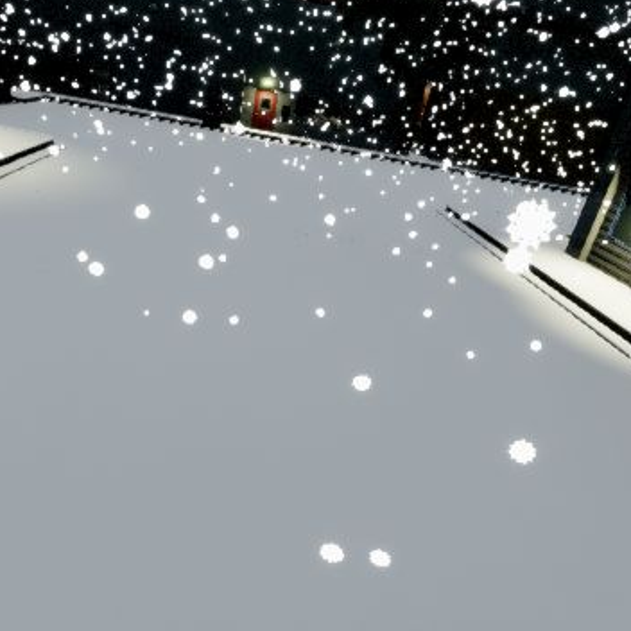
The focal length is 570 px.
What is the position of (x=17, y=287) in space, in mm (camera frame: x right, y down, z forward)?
(-4909, -411, 9308)

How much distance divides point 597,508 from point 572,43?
1647 inches

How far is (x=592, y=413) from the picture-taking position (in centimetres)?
910

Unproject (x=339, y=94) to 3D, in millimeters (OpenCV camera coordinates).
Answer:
(1431, -14022, 40452)

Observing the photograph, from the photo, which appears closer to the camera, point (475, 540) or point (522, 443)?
point (522, 443)

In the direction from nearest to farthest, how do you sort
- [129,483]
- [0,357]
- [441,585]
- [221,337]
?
[441,585] < [129,483] < [0,357] < [221,337]

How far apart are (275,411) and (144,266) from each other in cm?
562

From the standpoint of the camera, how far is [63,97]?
3652cm

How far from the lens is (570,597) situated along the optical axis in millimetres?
5121

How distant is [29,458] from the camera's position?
17.8 ft

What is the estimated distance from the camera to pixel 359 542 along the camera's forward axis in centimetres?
526

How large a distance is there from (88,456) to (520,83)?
1683 inches

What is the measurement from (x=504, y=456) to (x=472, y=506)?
4.52 feet

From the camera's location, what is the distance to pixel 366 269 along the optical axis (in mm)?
14390

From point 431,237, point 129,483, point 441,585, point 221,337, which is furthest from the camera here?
point 431,237

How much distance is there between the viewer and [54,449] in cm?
564

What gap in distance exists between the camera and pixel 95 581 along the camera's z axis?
4.18 m

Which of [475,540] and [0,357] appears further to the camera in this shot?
[0,357]

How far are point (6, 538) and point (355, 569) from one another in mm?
3026

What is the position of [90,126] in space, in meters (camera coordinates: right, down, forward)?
(-11.04, -8.96, 29.13)

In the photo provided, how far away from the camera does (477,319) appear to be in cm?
1237

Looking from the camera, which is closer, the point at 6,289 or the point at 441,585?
the point at 441,585

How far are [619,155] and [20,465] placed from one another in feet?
60.2
